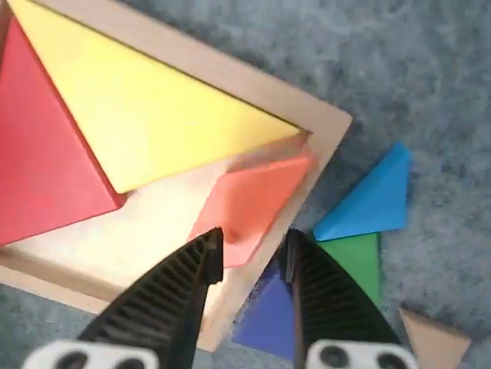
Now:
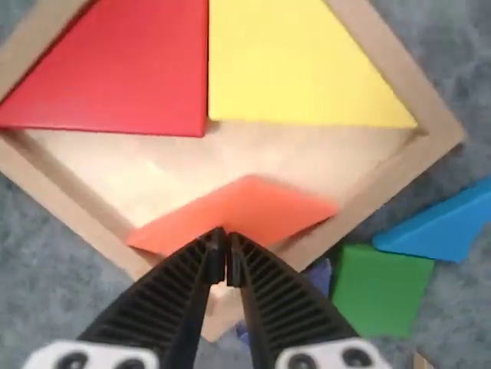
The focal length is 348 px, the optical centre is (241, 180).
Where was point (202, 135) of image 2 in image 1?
[120, 207]
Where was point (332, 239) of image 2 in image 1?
[270, 246]
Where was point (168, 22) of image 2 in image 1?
[49, 131]
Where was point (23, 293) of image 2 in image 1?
hidden
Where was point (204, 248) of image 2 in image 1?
on the gripper
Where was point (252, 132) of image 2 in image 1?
[164, 184]
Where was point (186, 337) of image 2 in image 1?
on the gripper
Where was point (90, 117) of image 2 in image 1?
[32, 223]
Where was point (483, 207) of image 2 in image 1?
[398, 175]
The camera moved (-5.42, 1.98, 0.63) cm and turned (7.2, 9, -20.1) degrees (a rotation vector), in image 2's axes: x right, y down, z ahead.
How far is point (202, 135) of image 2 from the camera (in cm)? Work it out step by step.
Match in image 1: (120, 207)
Lens distortion: small
Without the rotation = (120, 207) rotated by (-7.2, -9, 20.1) degrees = (44, 197)
Parallax in x = 44 − 202 = -158 px
Pixels from centre = 44 − 241 = -197 px
Depth = (focal length × move right − pixels from centre × move ahead) / parallax = (348 × (-5.42) − (-197) × 0.63) / (-158) = (-1886.16 − (-124.11)) / (-158) = -1762.05 / (-158) = 11.2 cm
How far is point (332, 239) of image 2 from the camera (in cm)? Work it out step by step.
Match in image 1: (270, 246)
Lens distortion: small
Without the rotation = (270, 246) rotated by (-7.2, -9, 20.1) degrees = (183, 289)
Parallax in x = 183 − 332 = -149 px
Pixels from centre = 183 − 241 = -58 px
Depth = (focal length × move right − pixels from centre × move ahead) / parallax = (348 × (-5.42) − (-58) × 0.63) / (-149) = (-1886.16 − (-36.54)) / (-149) = -1849.62 / (-149) = 12.4 cm
